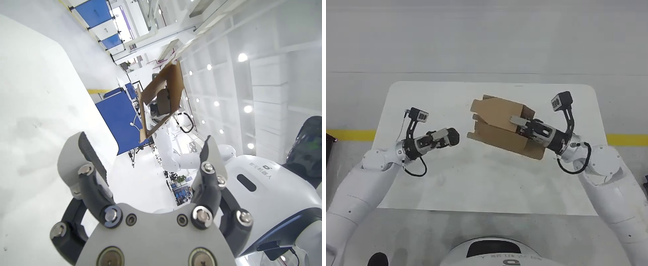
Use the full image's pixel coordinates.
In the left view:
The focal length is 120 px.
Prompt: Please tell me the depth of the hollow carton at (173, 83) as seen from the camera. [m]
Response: Estimated at 0.221 m.

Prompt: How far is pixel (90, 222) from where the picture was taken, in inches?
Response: The depth is 12.0 in.

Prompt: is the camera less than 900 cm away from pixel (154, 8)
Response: Yes.

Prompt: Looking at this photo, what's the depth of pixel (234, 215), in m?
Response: That's 0.068 m.

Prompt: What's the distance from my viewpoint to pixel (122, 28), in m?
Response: Pixel (122, 28) sits about 4.881 m away.

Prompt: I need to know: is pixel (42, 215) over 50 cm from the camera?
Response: No.

